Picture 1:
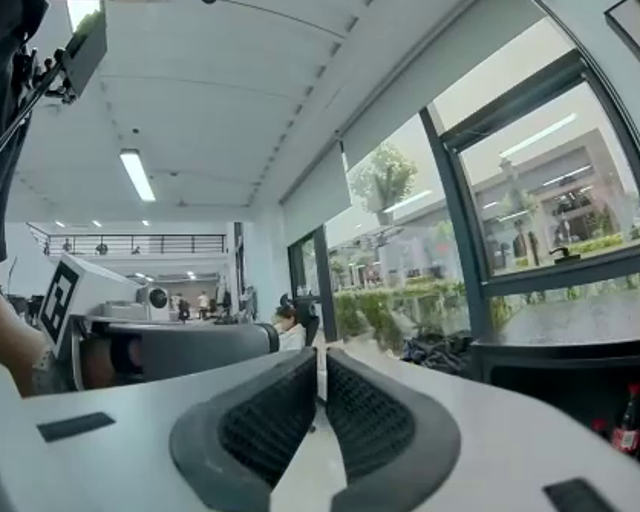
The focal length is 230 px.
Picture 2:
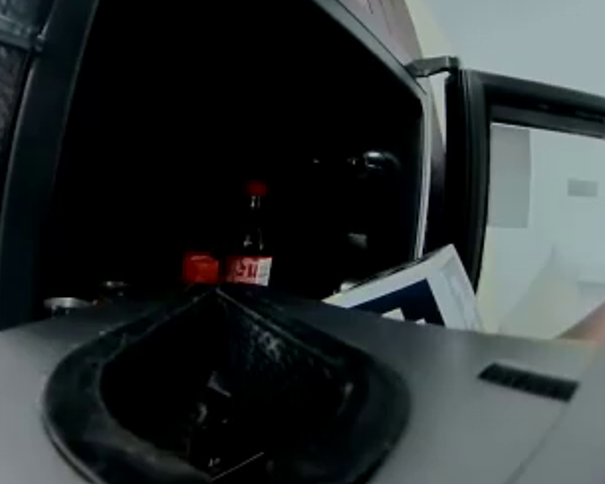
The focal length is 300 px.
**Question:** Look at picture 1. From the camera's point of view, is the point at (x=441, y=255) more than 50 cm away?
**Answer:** Yep.

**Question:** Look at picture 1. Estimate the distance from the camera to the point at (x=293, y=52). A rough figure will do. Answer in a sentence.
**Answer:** The estimated depth of the point at (x=293, y=52) from the camera is 131 cm.

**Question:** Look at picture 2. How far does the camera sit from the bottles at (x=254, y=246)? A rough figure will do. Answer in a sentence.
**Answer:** In camera coordinates, the bottles at (x=254, y=246) have a depth of 34 cm.

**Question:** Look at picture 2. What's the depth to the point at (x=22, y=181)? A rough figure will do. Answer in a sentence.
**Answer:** The estimated depth of the point at (x=22, y=181) from the camera is 6 cm.

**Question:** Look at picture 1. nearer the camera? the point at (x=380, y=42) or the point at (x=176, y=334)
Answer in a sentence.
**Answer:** Looking at the point at (x=380, y=42) and the point at (x=176, y=334), the camera sits closer to the point at (x=176, y=334).

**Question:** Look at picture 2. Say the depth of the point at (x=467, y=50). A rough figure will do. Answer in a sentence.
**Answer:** Along the camera's viewing axis, the point at (x=467, y=50) is 125 cm out.

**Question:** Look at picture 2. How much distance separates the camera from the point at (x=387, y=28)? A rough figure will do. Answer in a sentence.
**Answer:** Measured from the camera, the point at (x=387, y=28) is 62 cm away.

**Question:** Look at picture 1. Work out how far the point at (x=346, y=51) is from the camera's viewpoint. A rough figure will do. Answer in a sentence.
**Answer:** From the lens, the point at (x=346, y=51) is about 127 cm away.

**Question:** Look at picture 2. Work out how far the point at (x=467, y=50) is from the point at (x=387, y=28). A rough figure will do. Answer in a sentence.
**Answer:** From the point at (x=467, y=50) to the point at (x=387, y=28) it is 96 cm.

